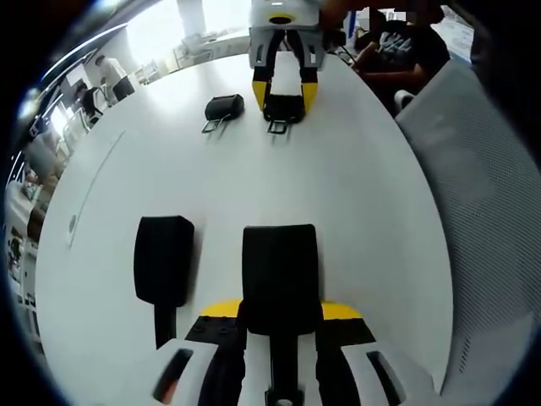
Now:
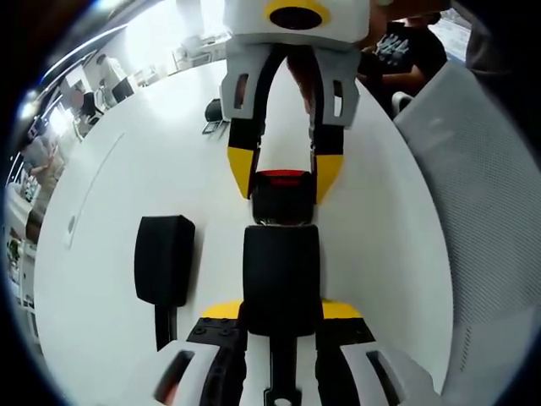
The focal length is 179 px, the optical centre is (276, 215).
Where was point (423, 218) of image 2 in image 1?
[421, 221]
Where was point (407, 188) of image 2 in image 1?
[406, 190]
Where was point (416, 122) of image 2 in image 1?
[418, 120]
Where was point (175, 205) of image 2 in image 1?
[174, 206]
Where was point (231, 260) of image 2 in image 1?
[227, 262]
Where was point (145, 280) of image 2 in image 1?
[144, 280]
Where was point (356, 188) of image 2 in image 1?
[353, 190]
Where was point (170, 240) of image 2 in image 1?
[168, 242]
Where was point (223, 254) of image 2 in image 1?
[220, 255]
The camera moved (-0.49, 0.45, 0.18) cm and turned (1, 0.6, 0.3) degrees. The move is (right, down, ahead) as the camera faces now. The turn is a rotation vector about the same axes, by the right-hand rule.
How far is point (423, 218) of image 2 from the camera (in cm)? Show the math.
In image 1: (421, 221)
Lens distortion: too large to triangulate
Depth ≈ 14.4 cm
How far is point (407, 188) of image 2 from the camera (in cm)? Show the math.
In image 1: (406, 190)
Lens distortion: too large to triangulate
Depth ≈ 16.1 cm
